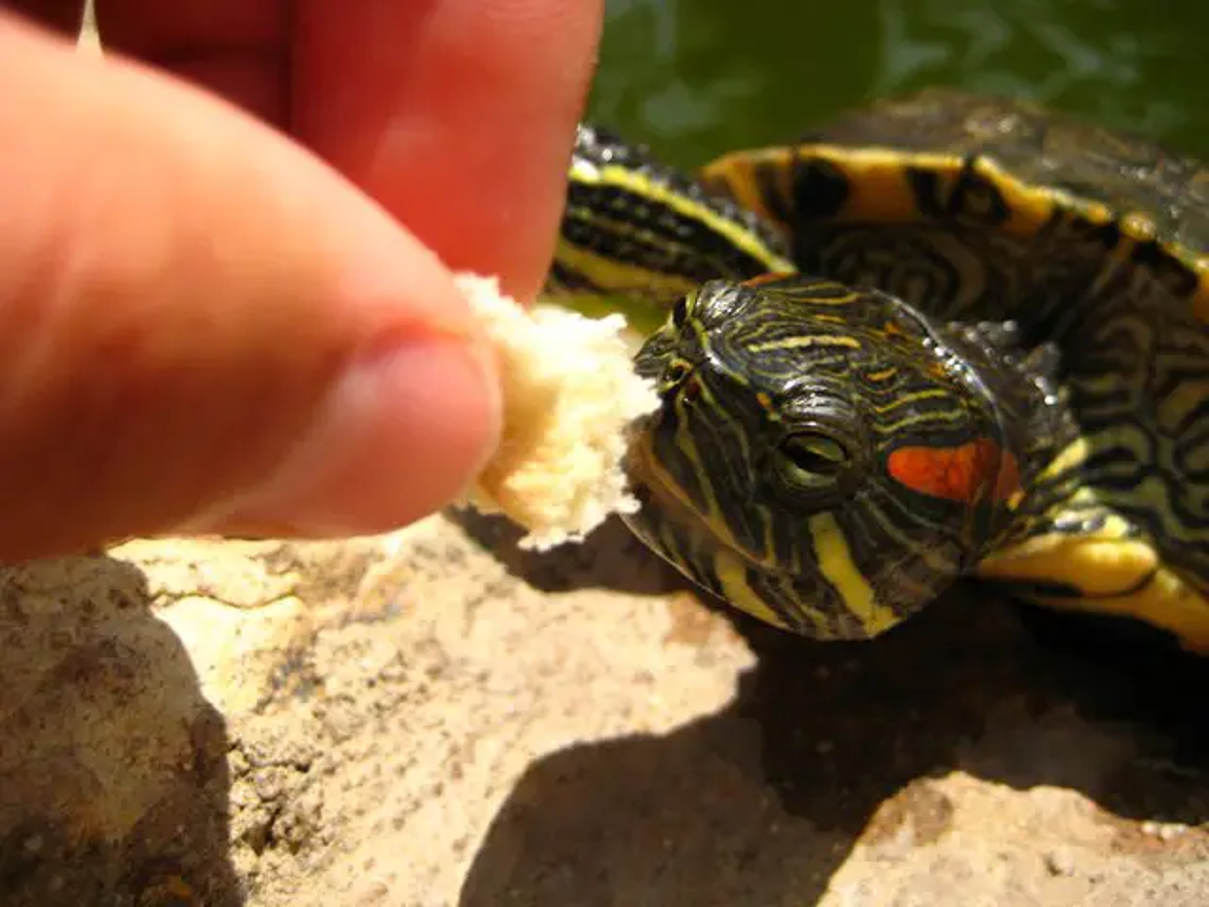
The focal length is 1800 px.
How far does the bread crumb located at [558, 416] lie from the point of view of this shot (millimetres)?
About 122 mm from the camera.
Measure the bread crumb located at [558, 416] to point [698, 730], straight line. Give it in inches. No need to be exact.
Just about 2 in.
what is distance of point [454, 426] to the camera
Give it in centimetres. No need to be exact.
It's roughly 11 cm from the lens.
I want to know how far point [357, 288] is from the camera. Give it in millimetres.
Depth: 101 mm.
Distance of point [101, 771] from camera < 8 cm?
no
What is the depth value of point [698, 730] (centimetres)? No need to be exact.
Around 16 cm.
